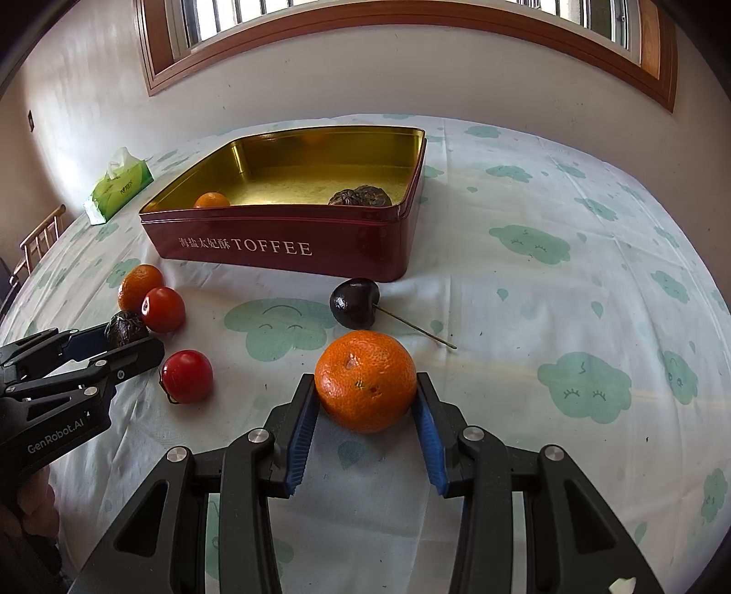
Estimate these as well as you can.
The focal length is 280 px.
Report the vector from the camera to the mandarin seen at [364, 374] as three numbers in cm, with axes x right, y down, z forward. (0.0, 2.3, 9.8)
